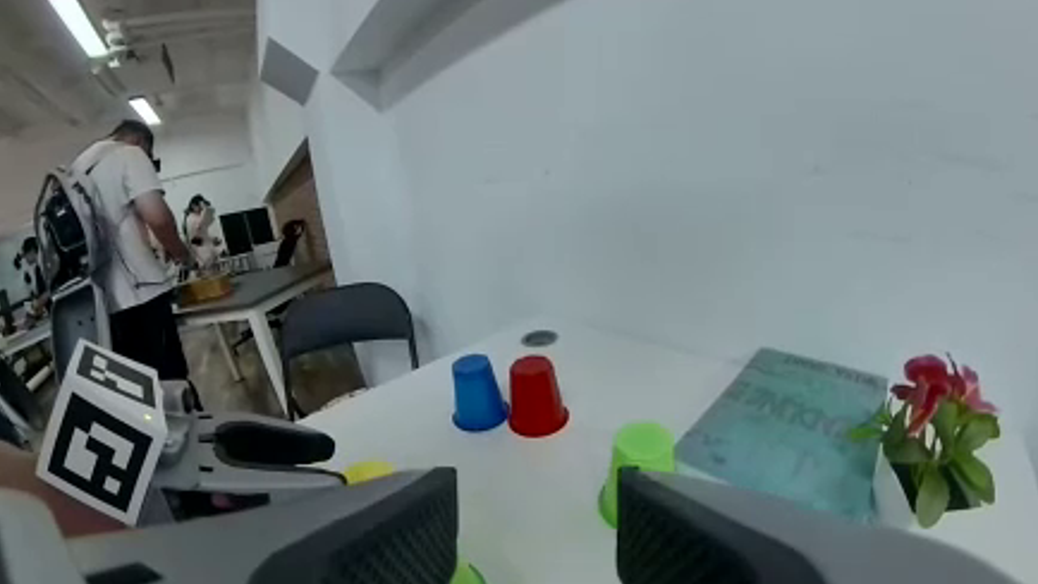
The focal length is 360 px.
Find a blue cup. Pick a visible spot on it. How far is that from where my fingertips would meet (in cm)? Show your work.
Where the fingertips would meet: at (514, 464), depth ≈ 10.7 cm
Blue cup: at (481, 408), depth ≈ 41.6 cm
Forward = object depth − fingertip depth = 41.6 − 10.7 = 30.9 cm
Right of the fingertips ≈ -5.8 cm
Down from the fingertips ≈ 8.2 cm
Total distance = √(forward² + right² + down²) = √(30.9² + (-5.8)² + 8.2²) = 32.5 cm
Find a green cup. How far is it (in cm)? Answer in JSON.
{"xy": [639, 446], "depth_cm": 26.1}
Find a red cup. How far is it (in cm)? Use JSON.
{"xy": [539, 412], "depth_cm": 39.6}
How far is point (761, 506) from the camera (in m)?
0.073
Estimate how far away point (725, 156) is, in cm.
41.4
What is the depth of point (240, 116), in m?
3.842
